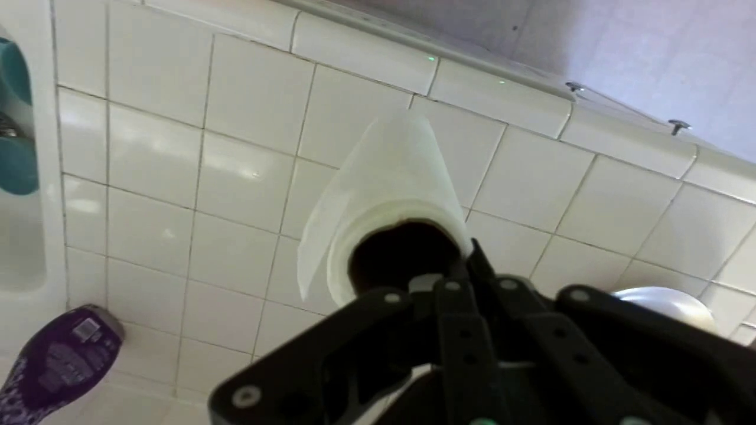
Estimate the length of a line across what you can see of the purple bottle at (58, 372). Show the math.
True size ≈ 9.9 cm
Edge pixels: (30, 338), (79, 397)
Size in pixels = √((79 - 30)² + (397 - 338)²) = 77 px
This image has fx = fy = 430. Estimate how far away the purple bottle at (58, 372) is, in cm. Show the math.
Distance from the camera = focal length · true size / size in pixels = 430 · 9.9 / 77 = 55.3 cm
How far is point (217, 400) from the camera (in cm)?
8.4
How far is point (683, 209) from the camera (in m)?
0.520
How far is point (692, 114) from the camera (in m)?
1.384
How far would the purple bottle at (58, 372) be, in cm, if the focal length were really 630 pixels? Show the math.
Distance from the camera = focal length · true size / size in pixels = 630 · 9.9 / 77 = 81.0 cm
